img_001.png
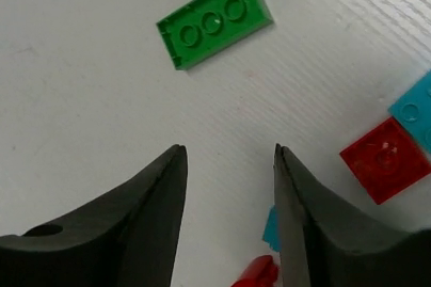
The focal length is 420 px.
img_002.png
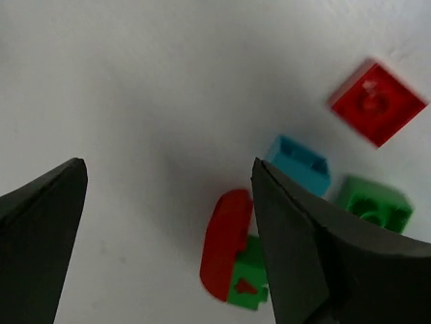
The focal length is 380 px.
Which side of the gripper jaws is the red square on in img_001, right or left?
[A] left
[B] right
B
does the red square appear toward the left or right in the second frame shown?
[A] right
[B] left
A
